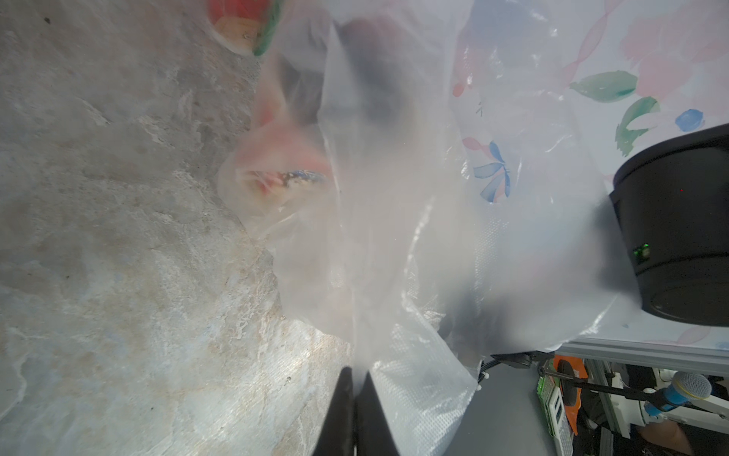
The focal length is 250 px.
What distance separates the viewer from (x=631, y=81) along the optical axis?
16.71 inches

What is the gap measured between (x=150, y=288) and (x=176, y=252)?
1.32 inches

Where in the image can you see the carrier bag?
[394, 237]

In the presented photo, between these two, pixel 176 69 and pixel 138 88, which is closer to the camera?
pixel 138 88

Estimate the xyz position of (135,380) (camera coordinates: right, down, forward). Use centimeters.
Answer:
(-17.6, 10.9, 20.0)

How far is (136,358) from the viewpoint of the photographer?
203mm

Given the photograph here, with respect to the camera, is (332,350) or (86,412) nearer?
(86,412)

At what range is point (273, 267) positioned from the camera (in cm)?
28.2

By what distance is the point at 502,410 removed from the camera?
20.26 inches

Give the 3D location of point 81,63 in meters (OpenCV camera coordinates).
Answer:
(-0.231, -0.132, 0.212)

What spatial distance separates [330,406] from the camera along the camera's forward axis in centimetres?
7.4

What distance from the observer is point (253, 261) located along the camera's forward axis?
0.270m

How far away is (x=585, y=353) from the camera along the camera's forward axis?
60.4cm

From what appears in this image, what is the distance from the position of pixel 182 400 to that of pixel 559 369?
3.041ft

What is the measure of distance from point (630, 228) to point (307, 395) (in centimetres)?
30.6

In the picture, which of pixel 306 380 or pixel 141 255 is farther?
pixel 306 380

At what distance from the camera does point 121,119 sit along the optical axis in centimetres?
22.2
